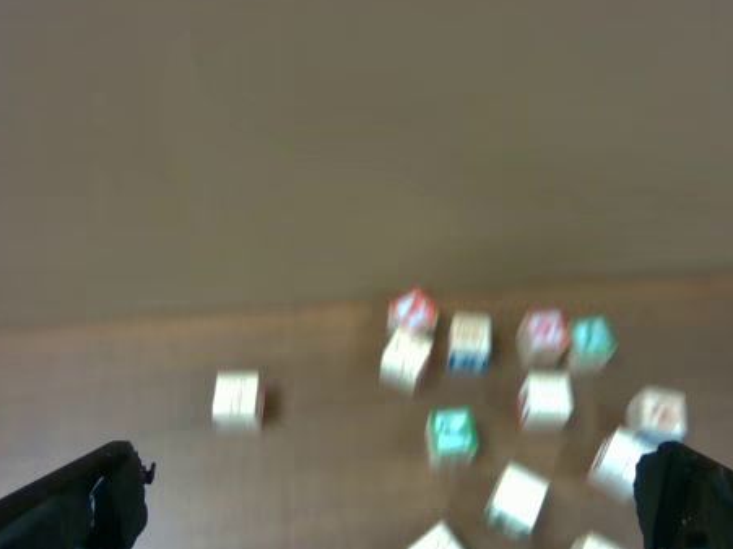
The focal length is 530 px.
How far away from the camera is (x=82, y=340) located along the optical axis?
1.480 ft

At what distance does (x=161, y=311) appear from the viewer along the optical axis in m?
0.461

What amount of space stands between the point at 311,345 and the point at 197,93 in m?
0.221

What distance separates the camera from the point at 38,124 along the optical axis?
30.2cm

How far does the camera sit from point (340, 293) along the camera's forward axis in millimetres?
459

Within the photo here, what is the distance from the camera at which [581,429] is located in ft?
1.282

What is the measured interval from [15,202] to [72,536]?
33.4cm

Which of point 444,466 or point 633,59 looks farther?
point 444,466

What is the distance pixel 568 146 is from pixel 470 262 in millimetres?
131

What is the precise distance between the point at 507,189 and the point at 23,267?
1.170 ft

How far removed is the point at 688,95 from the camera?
316 millimetres

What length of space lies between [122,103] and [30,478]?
10.91 inches

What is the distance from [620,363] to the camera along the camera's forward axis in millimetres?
421

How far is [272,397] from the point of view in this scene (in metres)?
0.416

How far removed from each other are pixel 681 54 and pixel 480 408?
0.273 metres

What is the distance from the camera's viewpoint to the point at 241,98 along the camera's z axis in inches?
11.68

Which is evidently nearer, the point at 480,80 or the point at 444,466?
the point at 480,80

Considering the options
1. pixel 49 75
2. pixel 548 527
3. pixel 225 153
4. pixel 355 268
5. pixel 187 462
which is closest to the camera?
pixel 49 75

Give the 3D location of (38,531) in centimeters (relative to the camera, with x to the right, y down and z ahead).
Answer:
(-4.3, 3.4, 7.1)

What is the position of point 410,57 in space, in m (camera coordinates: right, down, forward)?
(0.024, -0.117, 0.284)

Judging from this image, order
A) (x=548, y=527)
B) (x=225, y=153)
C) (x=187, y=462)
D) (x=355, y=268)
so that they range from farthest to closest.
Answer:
(x=355, y=268), (x=187, y=462), (x=548, y=527), (x=225, y=153)

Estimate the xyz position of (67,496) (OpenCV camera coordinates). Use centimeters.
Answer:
(-4.2, 3.2, 7.7)

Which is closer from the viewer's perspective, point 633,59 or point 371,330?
point 633,59
